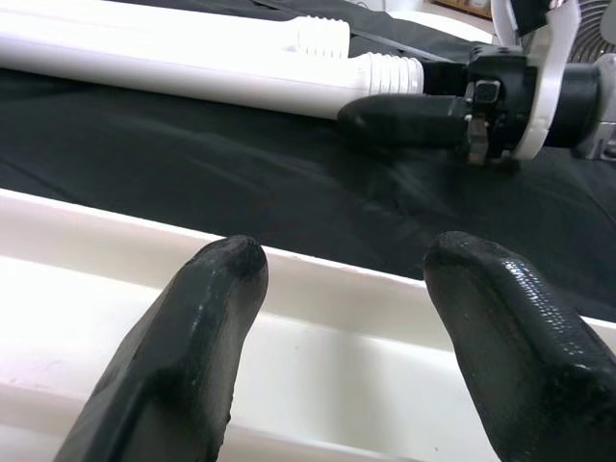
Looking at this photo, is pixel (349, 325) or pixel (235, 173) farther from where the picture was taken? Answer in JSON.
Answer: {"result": "pixel (235, 173)"}
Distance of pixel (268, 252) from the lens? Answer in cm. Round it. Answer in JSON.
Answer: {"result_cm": 12}
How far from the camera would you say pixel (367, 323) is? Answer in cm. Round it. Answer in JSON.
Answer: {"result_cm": 13}
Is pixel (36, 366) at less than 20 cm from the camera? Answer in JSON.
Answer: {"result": true}
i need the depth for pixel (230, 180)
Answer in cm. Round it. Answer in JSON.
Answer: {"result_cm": 19}
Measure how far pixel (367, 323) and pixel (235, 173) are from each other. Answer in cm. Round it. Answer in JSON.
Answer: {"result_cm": 11}
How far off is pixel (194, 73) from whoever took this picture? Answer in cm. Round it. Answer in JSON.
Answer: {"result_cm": 23}
